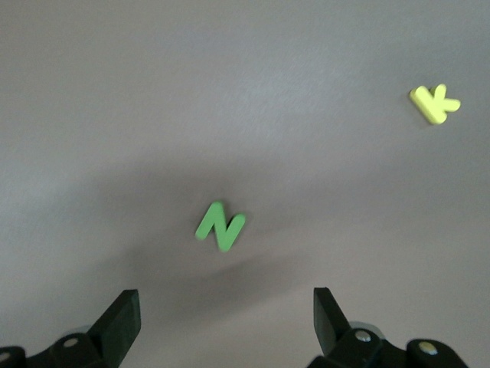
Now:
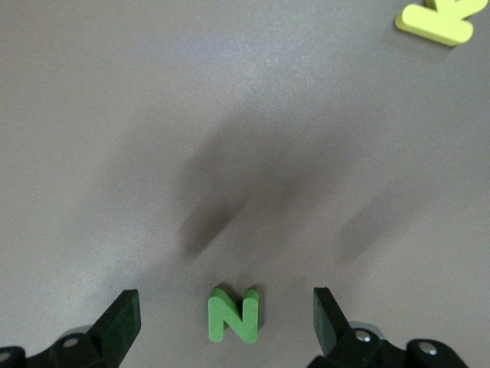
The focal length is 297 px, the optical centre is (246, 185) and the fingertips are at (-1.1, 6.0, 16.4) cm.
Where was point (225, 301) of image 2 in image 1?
[222, 210]
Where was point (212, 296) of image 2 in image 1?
[215, 201]
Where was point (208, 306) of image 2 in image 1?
[209, 207]
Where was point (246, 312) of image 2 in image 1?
[233, 225]
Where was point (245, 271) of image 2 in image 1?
[245, 197]
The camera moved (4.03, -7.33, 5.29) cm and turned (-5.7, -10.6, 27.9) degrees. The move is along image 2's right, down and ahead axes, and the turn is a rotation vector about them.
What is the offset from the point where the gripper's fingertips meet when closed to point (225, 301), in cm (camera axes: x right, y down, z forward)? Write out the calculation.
Match in image 1: (222, 210)
Lens distortion: small
With the camera's turn undone = (222, 210) rotated by (5.7, 10.6, -27.9) degrees = (282, 177)
Parallax in y = 177 − 301 = -124 px
Pixels from centre = 177 − 185 = -8 px
Depth = (focal length × move down − pixels from centre × move ahead) / parallax = (297 × (-7.33) − (-8) × 5.29) / (-124) = (-2177.01 − (-42.32)) / (-124) = -2134.69 / (-124) = 17.2 cm
Right of the camera = (x − centre x) × depth / focal length = (225 − 246) × 17.2 / 297 = -1.2 cm
Down from the camera = (y − centre y) × depth / focal length = (301 − 185) × 17.2 / 297 = 6.7 cm
Offset = (right, down, depth) − fingertips = (-1.2, 6.7, 17.2) − (-1.1, 6.0, 16.4) = (-0.1, 0.7, 0.8) cm
Would closing now pinch that exact spot? maybe
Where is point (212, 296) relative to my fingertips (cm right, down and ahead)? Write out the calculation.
Match in image 1: (215, 201)
Lens distortion: small
With the camera's turn undone = (215, 201) rotated by (5.7, 10.6, -27.9) degrees = (272, 172)
Parallax in y = 172 − 296 = -124 px
Pixels from centre = 172 − 185 = -13 px
Depth = (focal length × move down − pixels from centre × move ahead) / parallax = (297 × (-7.33) − (-13) × 5.29) / (-124) = (-2177.01 − (-68.77)) / (-124) = -2108.24 / (-124) = 17.0 cm
Right of the camera = (x − centre x) × depth / focal length = (212 − 246) × 17.0 / 297 = -1.9 cm
Down from the camera = (y − centre y) × depth / focal length = (296 − 185) × 17.0 / 297 = 6.4 cm
Offset = (right, down, depth) − fingertips = (-1.9, 6.4, 17.0) − (-1.1, 6.0, 16.4) = (-0.8, 0.4, 0.6) cm
Would closing now pinch that exact spot? maybe
